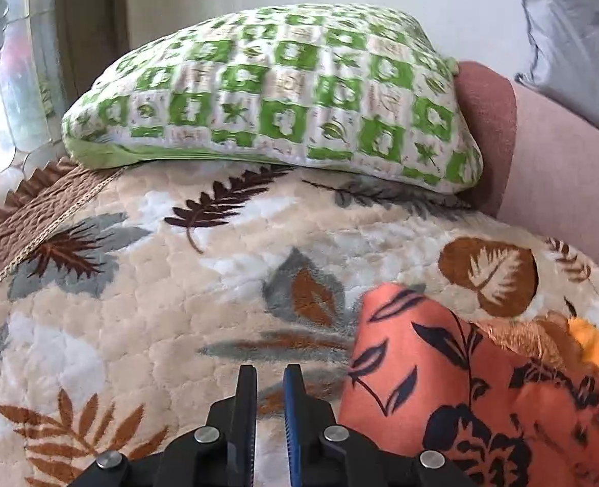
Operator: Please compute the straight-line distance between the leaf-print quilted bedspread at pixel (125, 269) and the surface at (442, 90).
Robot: Approx. 13.4 in.
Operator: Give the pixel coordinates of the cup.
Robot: Not found.
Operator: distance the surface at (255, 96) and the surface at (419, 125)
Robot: Approx. 6.3 in.
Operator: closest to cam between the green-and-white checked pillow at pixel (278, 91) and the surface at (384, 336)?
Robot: The surface at (384, 336).
